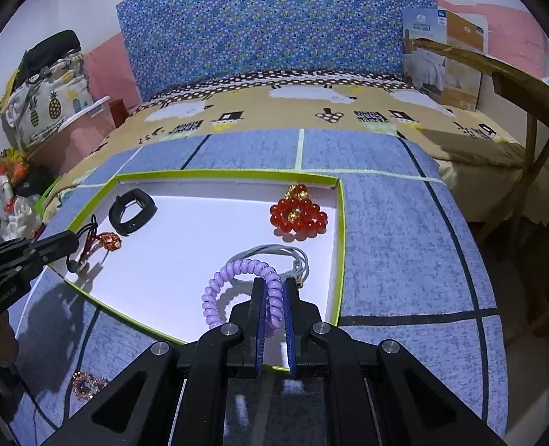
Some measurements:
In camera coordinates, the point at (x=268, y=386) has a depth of 105 millimeters.
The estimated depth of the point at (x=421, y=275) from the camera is 142 millimeters.
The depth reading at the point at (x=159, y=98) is 1060 millimeters.
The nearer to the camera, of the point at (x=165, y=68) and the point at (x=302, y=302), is the point at (x=302, y=302).
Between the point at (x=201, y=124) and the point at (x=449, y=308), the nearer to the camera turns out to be the point at (x=449, y=308).
